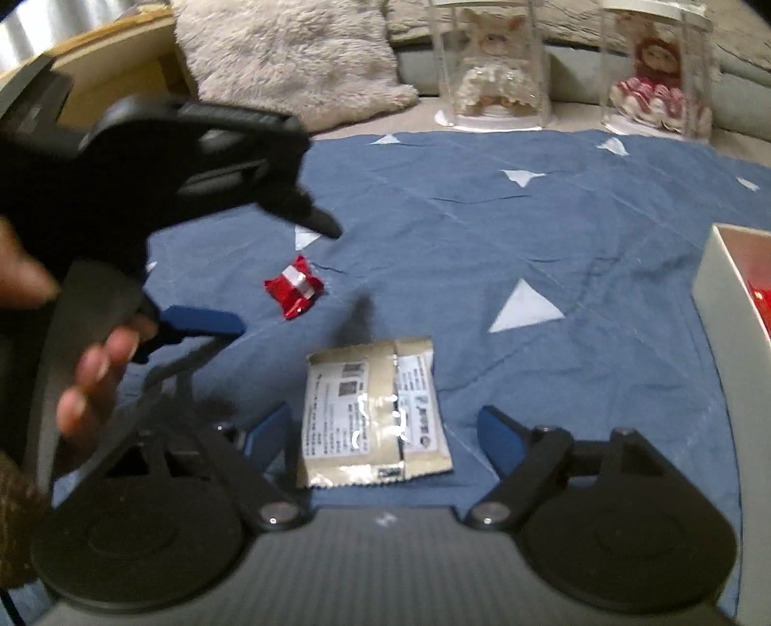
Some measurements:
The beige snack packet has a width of 65mm.
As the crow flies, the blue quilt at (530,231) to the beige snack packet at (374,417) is 168mm.
